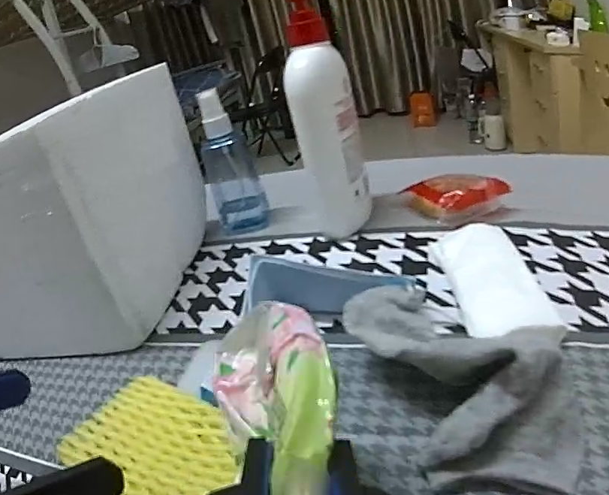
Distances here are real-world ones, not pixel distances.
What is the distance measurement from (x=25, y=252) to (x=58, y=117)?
0.287ft

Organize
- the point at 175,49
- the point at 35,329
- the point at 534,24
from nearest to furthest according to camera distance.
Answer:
the point at 35,329 < the point at 534,24 < the point at 175,49

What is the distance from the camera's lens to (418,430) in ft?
0.61

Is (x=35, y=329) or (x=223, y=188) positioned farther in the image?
(x=223, y=188)

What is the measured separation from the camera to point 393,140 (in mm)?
3033

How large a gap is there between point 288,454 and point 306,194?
358 mm

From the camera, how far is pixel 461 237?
0.952 ft

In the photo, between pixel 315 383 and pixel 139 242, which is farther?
pixel 139 242

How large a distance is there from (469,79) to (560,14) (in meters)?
0.82

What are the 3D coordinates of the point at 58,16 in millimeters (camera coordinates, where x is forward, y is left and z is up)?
(2278, 1456, 1494)

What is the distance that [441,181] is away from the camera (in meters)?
0.36

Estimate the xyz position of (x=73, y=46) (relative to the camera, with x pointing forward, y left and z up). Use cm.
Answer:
(185.2, 107.1, 101.0)

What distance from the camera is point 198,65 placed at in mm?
3773

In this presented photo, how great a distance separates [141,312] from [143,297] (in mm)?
10

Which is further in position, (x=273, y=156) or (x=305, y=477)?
(x=273, y=156)

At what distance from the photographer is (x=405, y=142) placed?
9.653ft

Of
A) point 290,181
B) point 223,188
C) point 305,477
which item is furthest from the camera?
point 290,181

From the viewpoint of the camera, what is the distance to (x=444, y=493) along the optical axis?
6.07 inches

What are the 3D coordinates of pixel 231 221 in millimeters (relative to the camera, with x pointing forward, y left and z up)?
(401, 63, 24)

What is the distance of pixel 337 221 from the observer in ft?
1.12

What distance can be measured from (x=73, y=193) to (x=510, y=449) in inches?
9.69

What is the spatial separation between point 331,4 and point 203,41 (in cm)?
112.0

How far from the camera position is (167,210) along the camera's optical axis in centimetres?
33.5
